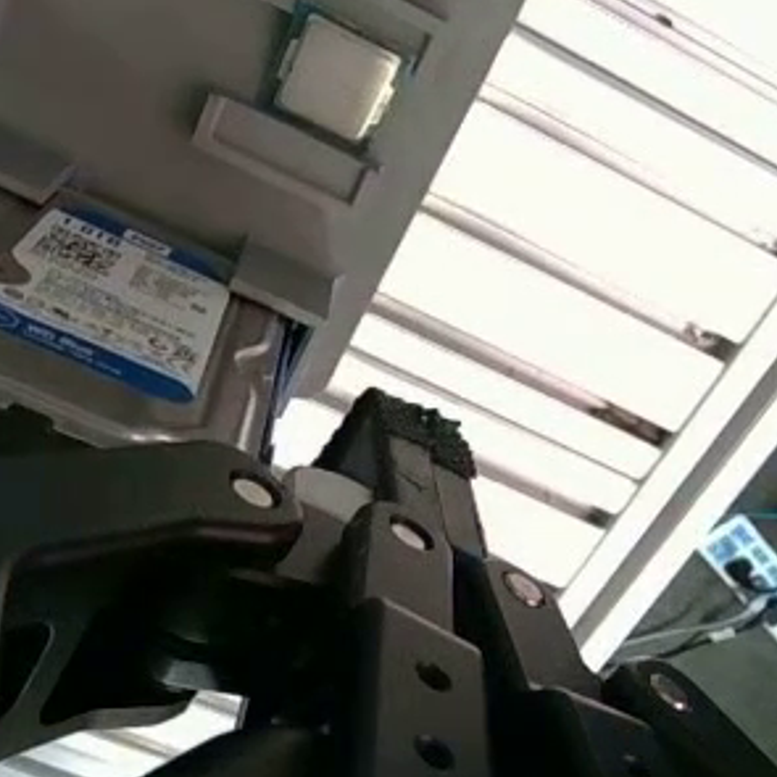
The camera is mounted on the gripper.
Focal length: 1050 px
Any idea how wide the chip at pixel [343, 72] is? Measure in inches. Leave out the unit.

1.3

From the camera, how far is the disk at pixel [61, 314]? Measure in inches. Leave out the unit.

10.4

